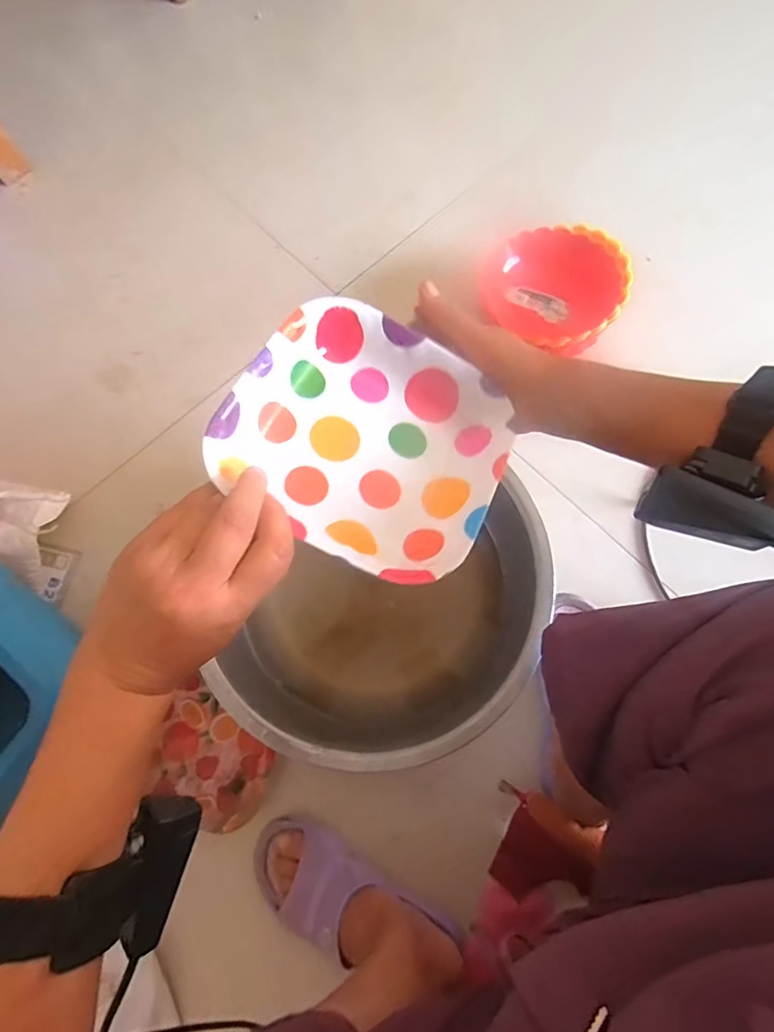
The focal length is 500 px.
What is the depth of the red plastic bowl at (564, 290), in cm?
70.8
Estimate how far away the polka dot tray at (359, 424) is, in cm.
33.3
